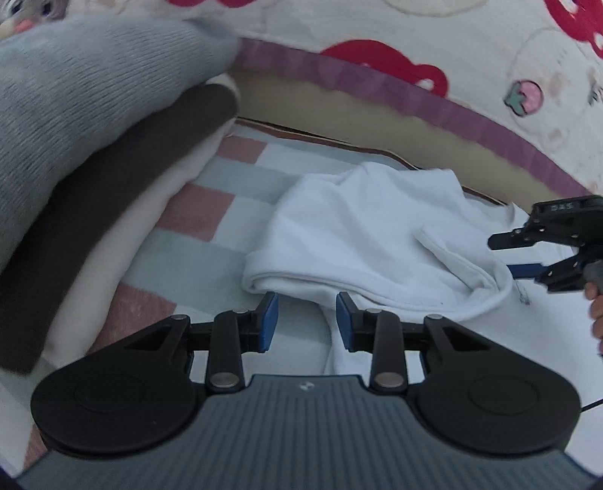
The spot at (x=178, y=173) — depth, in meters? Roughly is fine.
0.23 meters
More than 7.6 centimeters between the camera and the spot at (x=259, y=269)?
yes
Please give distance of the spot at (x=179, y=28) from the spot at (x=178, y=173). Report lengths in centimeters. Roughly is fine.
13 centimeters
